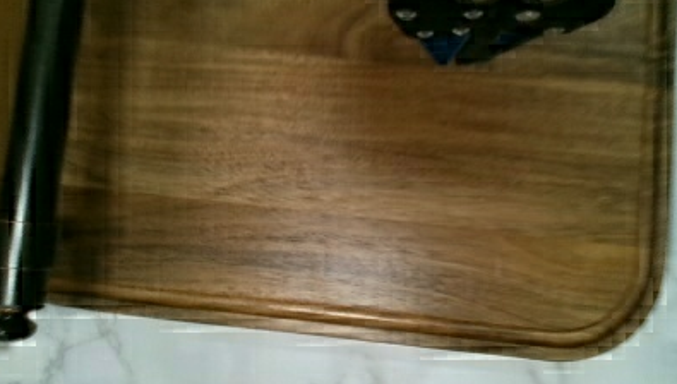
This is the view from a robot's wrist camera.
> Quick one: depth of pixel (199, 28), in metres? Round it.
0.30
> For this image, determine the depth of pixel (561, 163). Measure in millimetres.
279
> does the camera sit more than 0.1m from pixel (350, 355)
yes
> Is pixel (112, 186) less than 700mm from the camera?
yes
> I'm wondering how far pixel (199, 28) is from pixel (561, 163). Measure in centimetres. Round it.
21
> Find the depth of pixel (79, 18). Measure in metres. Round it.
0.24
